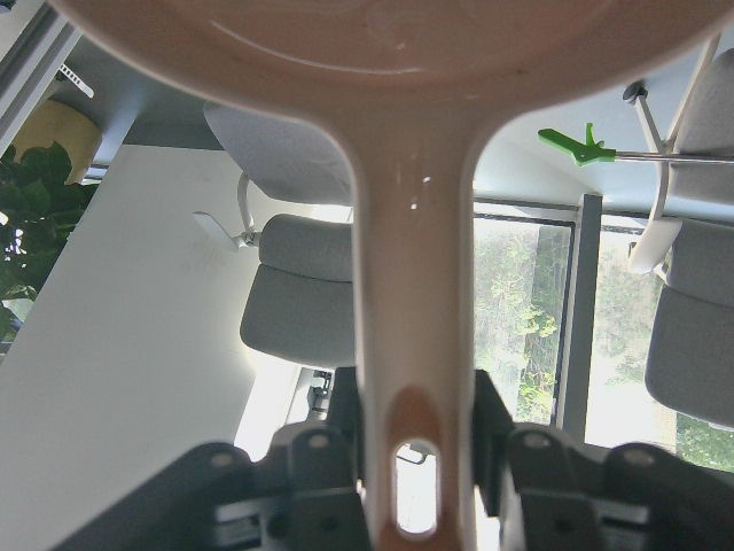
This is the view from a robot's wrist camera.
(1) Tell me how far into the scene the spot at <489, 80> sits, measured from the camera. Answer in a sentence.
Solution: The camera depth at the spot at <489, 80> is 14.1 cm.
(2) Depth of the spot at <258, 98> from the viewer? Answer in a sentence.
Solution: From where the picture was taken, the spot at <258, 98> is about 14.1 cm away.
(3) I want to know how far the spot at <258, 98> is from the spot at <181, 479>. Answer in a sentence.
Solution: The distance from the spot at <258, 98> to the spot at <181, 479> is 9.5 cm.
